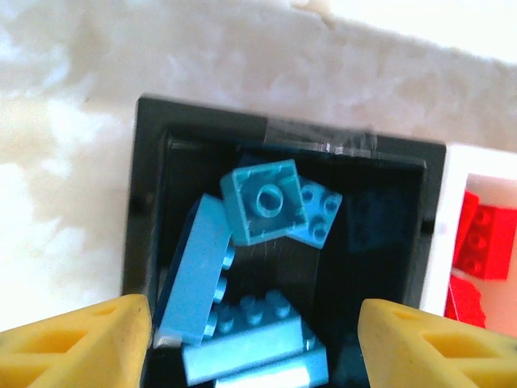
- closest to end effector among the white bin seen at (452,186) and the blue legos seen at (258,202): the blue legos
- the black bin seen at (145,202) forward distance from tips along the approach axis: 2.1 cm
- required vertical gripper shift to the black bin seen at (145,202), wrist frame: up 2.6 cm
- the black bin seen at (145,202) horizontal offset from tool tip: left 3.5 cm
